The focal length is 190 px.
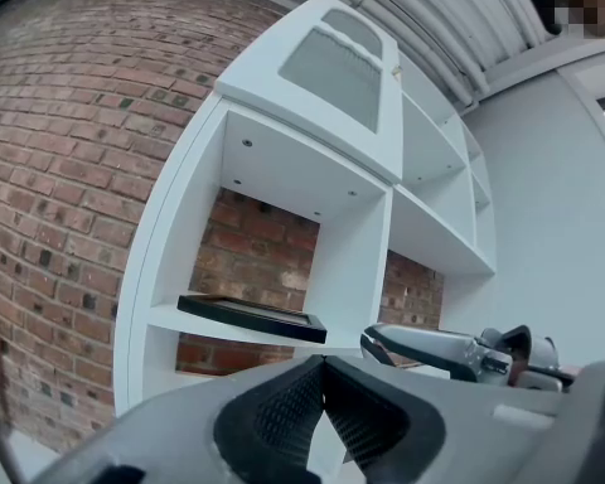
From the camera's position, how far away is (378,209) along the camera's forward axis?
29.3cm

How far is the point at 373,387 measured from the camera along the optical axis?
60mm

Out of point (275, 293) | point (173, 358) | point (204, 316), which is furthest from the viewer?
point (275, 293)

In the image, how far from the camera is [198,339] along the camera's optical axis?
1.307 ft

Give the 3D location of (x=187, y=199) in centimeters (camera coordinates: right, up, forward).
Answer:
(-12.3, 4.7, 19.1)

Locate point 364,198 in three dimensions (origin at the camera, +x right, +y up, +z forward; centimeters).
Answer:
(10.9, 7.9, 32.3)

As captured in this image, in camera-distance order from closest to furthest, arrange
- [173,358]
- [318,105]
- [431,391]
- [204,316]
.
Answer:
1. [431,391]
2. [204,316]
3. [318,105]
4. [173,358]

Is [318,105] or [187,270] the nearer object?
[318,105]

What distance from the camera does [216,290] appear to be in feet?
1.437

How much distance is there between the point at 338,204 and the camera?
37.1 cm

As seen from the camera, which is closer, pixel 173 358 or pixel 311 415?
pixel 311 415

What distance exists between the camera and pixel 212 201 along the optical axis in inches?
14.38

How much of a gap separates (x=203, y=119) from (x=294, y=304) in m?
0.456

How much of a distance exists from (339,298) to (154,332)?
0.271 meters

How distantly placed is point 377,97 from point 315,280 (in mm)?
401

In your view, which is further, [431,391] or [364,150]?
[364,150]

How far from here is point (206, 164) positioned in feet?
0.712

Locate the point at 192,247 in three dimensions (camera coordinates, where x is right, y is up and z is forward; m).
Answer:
(-0.183, -0.006, 0.298)

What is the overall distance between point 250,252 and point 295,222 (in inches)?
6.09

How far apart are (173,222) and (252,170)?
19.2cm

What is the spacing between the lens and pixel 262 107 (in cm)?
21.6

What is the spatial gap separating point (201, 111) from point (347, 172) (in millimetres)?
204

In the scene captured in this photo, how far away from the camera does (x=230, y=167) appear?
0.323 metres
